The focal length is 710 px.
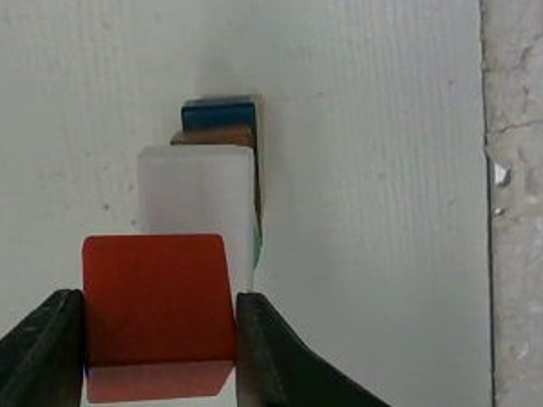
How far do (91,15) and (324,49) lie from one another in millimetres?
111

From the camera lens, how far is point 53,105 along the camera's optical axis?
335 millimetres

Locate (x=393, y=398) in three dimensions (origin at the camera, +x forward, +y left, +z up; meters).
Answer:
(0.378, -0.064, -0.103)

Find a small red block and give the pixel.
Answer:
[156, 292]

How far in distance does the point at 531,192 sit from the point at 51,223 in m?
0.235

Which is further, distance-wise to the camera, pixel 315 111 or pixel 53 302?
pixel 315 111

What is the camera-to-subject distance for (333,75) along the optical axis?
1.112ft

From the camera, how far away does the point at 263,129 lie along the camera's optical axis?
0.343m

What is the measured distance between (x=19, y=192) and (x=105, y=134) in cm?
5.4

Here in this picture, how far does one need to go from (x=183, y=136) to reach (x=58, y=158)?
0.103 metres

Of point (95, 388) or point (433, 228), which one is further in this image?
point (433, 228)

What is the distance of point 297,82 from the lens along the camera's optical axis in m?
0.339

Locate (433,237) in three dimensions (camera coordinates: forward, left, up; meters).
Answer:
(0.359, -0.079, -0.017)

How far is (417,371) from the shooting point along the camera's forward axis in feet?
1.231

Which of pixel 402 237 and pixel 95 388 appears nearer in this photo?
pixel 95 388

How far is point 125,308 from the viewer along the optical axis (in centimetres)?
13.4

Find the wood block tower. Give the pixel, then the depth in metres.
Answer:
[209, 176], 0.188 metres

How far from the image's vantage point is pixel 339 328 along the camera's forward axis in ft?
1.208

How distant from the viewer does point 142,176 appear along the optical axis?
18.9 centimetres
